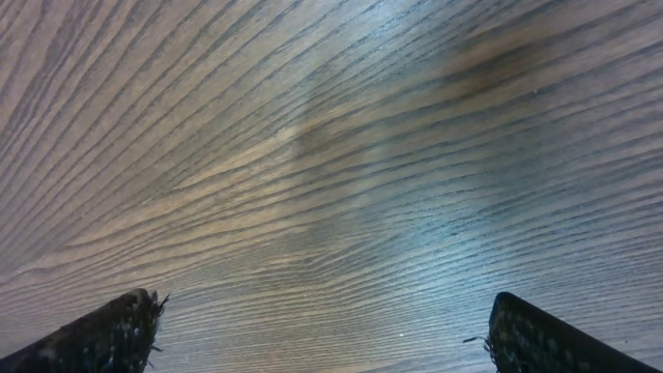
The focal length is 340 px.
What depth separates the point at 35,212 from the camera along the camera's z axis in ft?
0.856

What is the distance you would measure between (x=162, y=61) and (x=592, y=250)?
8.85 inches

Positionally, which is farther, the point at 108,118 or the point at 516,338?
the point at 108,118

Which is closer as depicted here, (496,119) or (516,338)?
(516,338)

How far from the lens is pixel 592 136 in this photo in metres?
0.130

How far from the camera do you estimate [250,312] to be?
0.238 meters

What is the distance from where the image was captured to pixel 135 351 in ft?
0.264

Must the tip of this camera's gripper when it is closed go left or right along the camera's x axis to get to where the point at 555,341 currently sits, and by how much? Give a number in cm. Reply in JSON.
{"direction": "right", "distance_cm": 4.8}

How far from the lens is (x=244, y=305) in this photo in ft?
0.773

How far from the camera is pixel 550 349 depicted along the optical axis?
0.237ft

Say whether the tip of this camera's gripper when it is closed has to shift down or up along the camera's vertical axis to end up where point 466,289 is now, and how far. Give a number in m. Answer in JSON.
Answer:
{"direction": "down", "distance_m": 0.021}

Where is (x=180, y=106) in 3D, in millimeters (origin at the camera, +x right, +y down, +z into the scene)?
(-79, -42, 180)

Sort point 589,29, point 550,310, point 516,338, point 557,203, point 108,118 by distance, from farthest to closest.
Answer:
point 108,118 > point 550,310 > point 557,203 > point 589,29 > point 516,338

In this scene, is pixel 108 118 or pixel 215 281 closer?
pixel 108 118

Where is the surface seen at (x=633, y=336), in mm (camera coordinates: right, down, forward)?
(148, 73, 161)

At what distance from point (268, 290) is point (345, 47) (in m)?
0.158

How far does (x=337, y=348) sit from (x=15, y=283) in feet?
1.052

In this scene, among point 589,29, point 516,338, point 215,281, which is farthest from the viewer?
point 215,281

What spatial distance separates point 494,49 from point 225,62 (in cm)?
11.9

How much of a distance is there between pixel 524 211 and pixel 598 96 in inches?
2.11

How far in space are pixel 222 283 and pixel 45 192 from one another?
151mm

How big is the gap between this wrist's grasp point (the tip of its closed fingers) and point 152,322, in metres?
0.047

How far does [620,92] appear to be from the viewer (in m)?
0.122

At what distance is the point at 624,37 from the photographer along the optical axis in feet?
0.378

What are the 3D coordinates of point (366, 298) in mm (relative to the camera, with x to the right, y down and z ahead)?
(23, 68, 200)

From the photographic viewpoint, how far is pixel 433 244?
0.171 metres

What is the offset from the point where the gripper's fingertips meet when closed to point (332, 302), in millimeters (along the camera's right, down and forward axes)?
(2, 38, 115)
